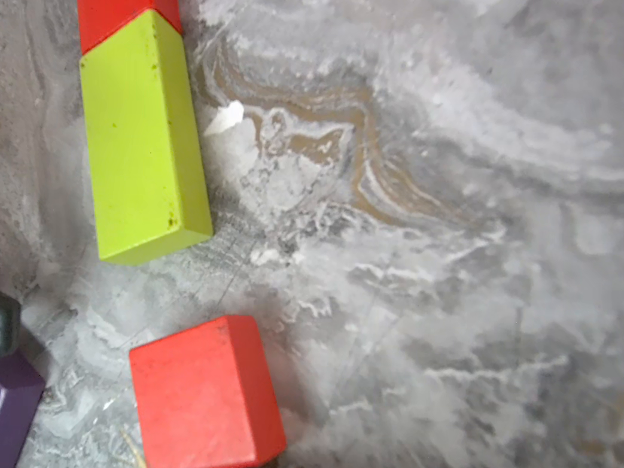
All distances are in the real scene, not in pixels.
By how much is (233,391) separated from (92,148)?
75mm

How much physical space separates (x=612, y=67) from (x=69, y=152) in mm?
146

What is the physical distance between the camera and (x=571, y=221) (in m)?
0.084

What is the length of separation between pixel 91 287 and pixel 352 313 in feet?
0.276

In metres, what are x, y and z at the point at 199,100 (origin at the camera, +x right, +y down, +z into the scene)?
(-0.033, -0.036, 0.115)

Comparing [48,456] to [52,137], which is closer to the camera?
[48,456]

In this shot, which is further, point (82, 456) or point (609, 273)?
point (82, 456)

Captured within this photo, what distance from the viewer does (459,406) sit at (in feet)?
0.274

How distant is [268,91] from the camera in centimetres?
10.8

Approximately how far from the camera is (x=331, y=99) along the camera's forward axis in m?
0.102

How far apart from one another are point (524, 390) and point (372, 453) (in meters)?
0.031

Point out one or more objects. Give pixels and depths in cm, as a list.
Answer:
- table [492,219]: 8.7 cm
- lime brick [146,143]: 10.0 cm
- red cube [205,399]: 8.2 cm

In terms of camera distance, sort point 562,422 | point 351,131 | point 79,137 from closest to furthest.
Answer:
point 562,422
point 351,131
point 79,137

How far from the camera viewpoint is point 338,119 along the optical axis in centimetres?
10.1

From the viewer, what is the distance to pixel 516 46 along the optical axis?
9.1 centimetres

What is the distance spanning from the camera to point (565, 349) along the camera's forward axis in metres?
0.080

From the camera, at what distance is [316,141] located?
0.102 m

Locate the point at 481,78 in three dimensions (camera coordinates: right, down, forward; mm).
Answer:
(33, -29, 92)
